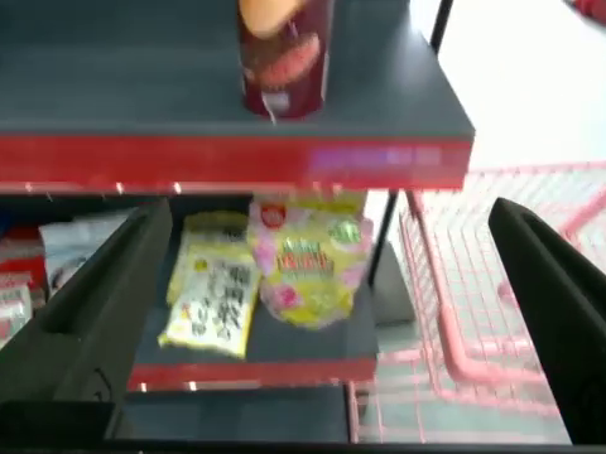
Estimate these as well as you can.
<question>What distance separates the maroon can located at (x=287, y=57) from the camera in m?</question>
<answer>I'd estimate 0.270 m.</answer>
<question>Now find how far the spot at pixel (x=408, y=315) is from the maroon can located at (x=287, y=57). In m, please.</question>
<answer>Around 1.025 m.</answer>
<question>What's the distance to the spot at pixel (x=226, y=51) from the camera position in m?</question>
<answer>It's 0.391 m away.</answer>
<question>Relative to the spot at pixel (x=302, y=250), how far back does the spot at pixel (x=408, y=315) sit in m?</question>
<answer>0.604 m more distance.</answer>
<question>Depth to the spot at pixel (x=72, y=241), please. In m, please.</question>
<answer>Its depth is about 0.678 m.</answer>
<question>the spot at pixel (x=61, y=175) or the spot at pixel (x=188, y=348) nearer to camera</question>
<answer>That would be the spot at pixel (x=61, y=175).</answer>
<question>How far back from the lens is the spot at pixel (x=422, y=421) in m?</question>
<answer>Somewhere near 1.007 m.</answer>
